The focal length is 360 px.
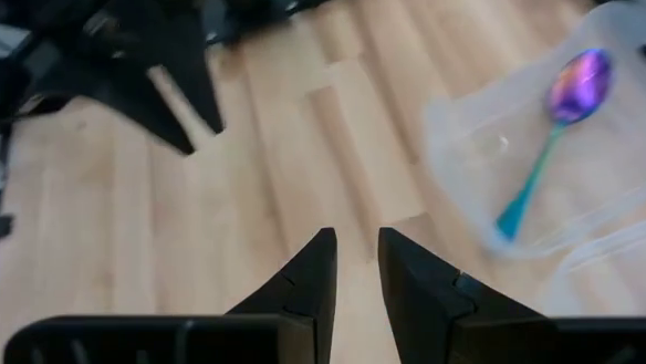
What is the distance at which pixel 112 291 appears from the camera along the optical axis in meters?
0.362

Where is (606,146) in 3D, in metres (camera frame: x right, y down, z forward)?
(0.255, -0.032, 0.315)

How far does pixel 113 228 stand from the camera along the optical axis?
39.2 centimetres

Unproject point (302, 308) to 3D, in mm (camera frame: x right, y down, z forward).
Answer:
(-3, 21, 61)

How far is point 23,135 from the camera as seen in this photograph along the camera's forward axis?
0.480 metres

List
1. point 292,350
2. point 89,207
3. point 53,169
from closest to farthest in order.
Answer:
1. point 292,350
2. point 89,207
3. point 53,169

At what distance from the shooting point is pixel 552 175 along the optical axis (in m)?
0.316

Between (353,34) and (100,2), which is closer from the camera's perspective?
(100,2)

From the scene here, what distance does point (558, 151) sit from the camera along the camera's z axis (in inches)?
12.70

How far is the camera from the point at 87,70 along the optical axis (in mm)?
182

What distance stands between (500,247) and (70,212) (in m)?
0.454

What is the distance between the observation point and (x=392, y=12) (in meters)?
0.431

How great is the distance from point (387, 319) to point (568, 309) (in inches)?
5.49

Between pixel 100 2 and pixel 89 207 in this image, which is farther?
pixel 89 207

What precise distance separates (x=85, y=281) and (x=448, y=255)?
362 mm

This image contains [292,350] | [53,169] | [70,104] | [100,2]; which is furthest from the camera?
[70,104]

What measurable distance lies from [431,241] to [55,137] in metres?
0.480

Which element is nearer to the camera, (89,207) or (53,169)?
(89,207)

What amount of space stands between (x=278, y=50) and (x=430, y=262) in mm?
416

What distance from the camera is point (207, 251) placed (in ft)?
1.173

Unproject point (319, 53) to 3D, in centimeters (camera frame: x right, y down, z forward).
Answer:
(-0.4, -15.4, 42.9)

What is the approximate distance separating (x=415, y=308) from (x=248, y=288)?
0.915ft

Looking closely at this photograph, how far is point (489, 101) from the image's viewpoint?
357 mm
